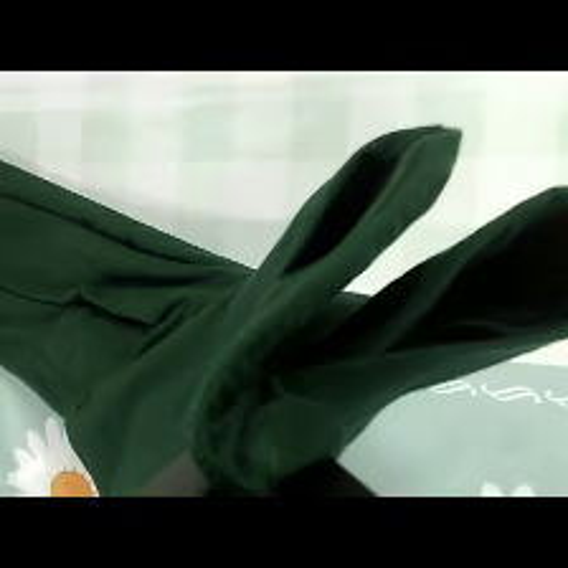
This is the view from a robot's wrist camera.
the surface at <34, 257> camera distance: 43.1 centimeters
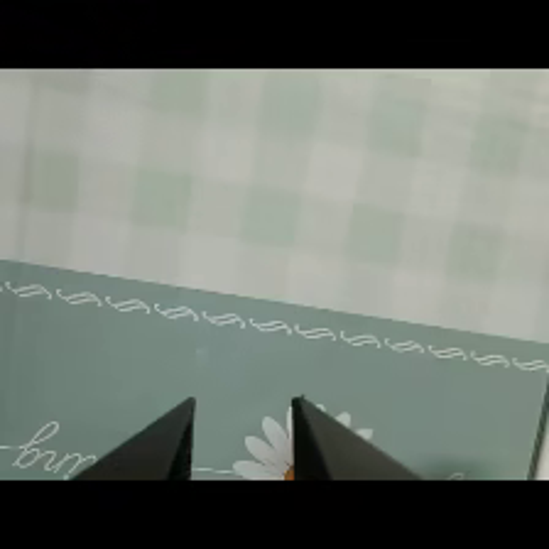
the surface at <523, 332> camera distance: 44.2 centimeters
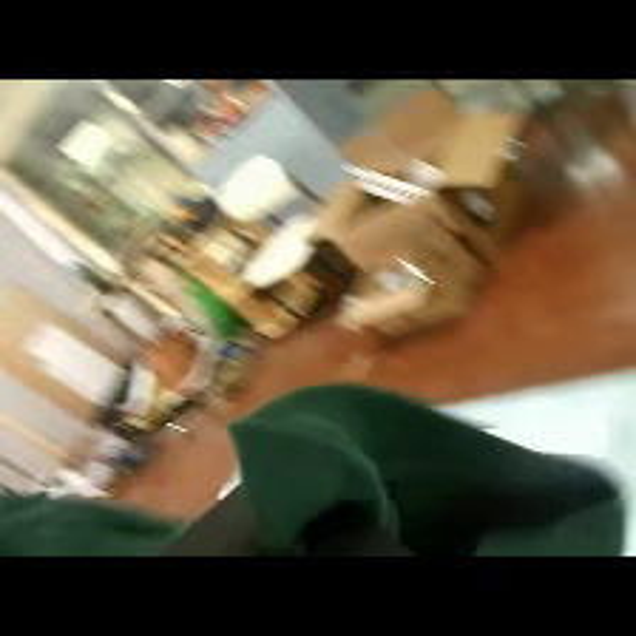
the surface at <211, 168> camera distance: 396.9 centimeters
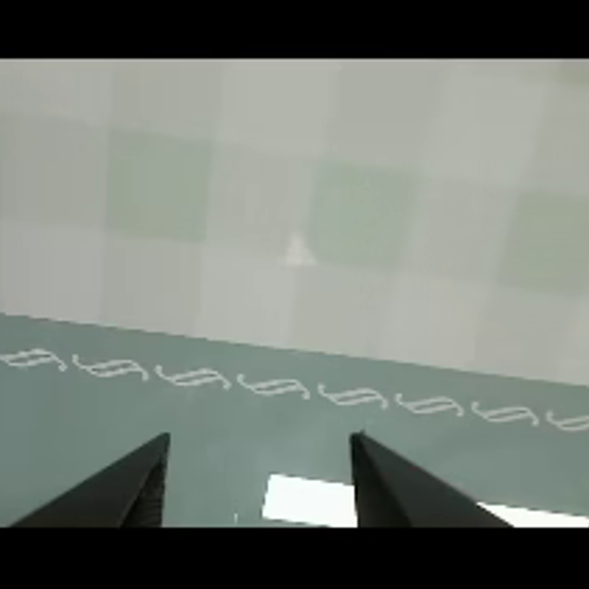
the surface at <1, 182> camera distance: 24.5 centimeters
